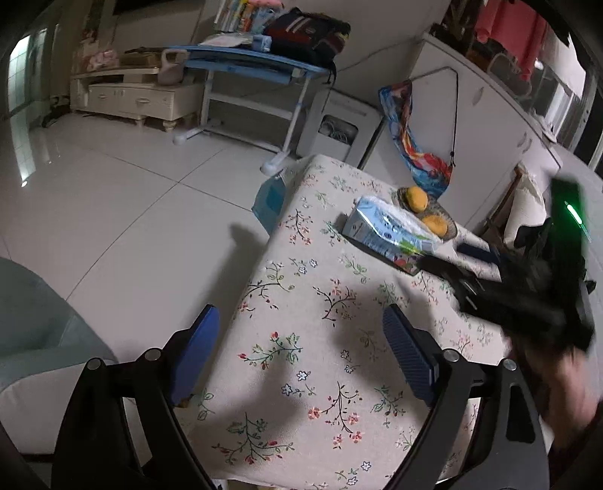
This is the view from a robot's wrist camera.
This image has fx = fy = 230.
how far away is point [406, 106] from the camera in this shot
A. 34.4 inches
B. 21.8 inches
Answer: A
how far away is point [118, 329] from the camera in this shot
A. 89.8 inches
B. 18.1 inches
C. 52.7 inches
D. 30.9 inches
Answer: B
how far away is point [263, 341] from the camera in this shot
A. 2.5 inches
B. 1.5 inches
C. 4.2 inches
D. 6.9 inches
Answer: D
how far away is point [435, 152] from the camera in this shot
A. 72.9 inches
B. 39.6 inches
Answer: B
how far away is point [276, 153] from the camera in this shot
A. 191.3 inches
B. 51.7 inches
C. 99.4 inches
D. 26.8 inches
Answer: B
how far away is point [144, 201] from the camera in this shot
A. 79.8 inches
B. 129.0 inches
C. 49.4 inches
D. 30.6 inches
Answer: D
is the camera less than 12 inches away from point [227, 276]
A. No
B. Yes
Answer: A
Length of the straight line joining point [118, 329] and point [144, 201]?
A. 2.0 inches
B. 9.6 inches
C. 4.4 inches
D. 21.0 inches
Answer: D
